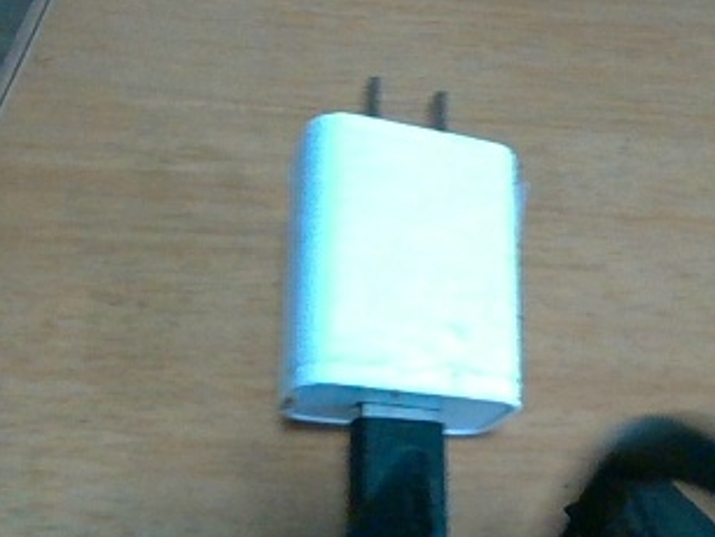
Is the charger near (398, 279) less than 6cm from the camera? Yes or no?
no

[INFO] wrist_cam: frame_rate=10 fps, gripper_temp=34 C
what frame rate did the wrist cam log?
10 fps

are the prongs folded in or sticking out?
sticking out

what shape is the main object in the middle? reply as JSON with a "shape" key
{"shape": "rounded rectangular block"}

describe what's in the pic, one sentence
A white charger with a black connector plugged into it lies on a wood-grain surface, with a blurry dark curved thing in the bottom right corner.

